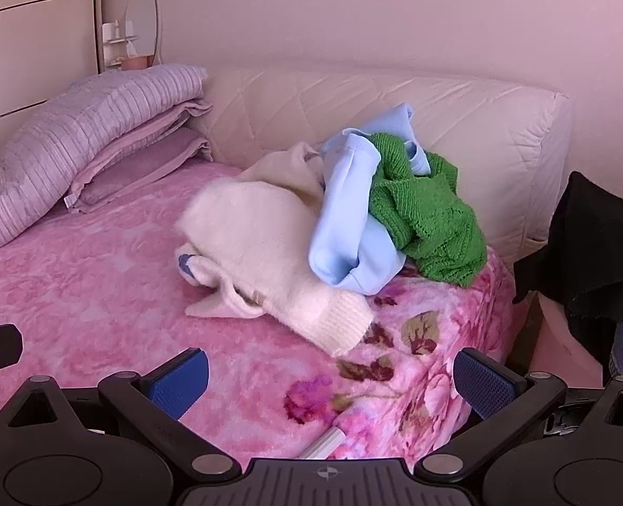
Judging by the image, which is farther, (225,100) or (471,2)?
(225,100)

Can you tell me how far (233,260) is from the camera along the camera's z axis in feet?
1.641

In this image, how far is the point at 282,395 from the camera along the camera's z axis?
0.392 m

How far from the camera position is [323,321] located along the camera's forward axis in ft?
1.486

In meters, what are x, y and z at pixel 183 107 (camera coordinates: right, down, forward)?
(-0.366, -0.412, 1.020)

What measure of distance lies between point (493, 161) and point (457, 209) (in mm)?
216

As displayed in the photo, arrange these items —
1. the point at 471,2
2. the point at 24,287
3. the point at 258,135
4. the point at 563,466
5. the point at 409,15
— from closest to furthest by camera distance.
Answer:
the point at 563,466, the point at 24,287, the point at 471,2, the point at 409,15, the point at 258,135

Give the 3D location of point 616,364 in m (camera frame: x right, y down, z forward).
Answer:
(0.309, 0.113, 0.298)

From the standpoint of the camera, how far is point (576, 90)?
64.0cm

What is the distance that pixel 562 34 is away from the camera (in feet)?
2.005

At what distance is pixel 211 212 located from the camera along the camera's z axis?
0.550 meters

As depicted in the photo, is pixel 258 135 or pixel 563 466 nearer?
pixel 563 466

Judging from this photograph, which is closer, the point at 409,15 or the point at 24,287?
the point at 24,287

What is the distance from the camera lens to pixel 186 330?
0.491 meters

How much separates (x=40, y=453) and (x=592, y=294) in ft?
1.485

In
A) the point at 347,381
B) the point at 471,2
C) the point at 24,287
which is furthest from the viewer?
the point at 471,2

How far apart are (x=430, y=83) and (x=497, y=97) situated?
0.146 m

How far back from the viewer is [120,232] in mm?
782

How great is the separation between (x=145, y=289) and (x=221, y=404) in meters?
0.289

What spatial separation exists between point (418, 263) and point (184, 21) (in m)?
1.482

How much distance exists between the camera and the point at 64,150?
0.793 metres

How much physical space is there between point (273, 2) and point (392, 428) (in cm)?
123.2

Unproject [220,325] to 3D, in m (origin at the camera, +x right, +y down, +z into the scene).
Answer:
(-0.119, 0.094, 0.497)
